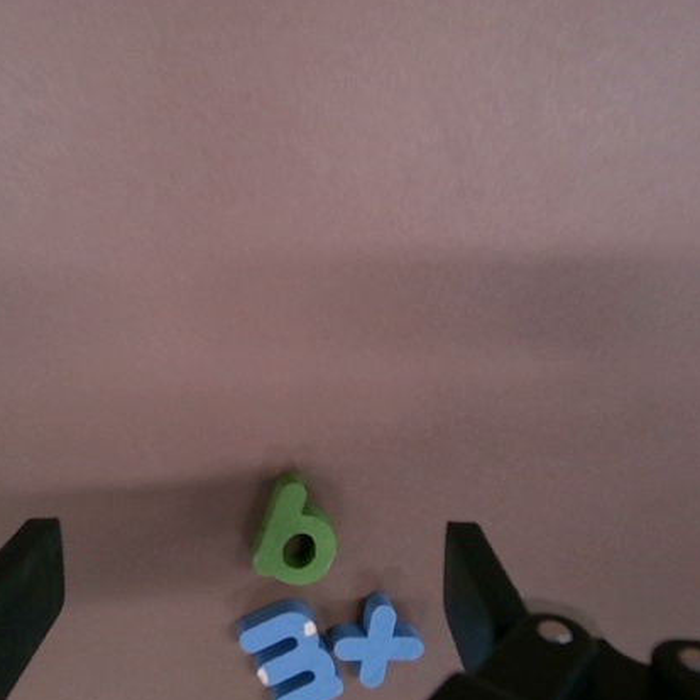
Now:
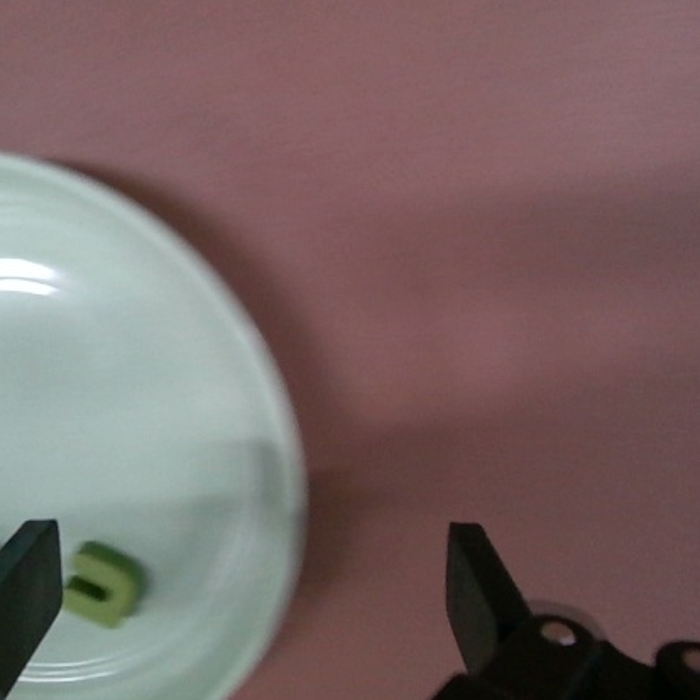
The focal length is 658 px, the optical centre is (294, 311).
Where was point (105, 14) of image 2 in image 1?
out of view
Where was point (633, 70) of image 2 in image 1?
out of view
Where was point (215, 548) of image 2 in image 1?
out of view
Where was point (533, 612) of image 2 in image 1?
on the gripper
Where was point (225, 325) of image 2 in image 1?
out of view
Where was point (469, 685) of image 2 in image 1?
on the gripper
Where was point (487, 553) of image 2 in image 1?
on the gripper
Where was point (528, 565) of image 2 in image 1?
out of view
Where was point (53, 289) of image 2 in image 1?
out of view
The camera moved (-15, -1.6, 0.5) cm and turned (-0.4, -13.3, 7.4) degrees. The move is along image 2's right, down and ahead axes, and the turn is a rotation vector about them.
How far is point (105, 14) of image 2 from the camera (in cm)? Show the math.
In image 1: out of view, so can't triangulate
Depth by eye ≈ 19.8 cm
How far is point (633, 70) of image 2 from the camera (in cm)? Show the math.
In image 1: out of view, so can't triangulate
Depth by eye ≈ 18.6 cm
